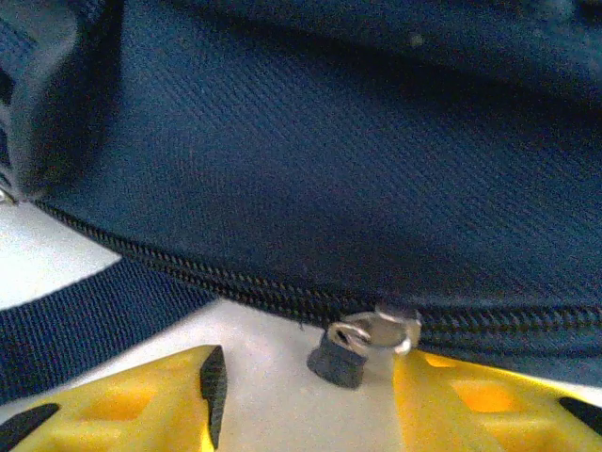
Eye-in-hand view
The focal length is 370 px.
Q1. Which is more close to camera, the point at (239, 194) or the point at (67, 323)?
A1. point at (239, 194)

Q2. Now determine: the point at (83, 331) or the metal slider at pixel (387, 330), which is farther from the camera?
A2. point at (83, 331)

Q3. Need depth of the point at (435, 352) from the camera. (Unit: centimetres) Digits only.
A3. 7.8

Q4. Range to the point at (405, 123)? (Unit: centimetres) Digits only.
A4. 6.2

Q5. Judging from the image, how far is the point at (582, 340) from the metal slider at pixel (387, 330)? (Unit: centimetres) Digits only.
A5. 3.6

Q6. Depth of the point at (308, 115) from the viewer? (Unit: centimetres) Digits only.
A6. 6.5

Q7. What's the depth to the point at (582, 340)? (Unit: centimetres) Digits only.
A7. 6.9

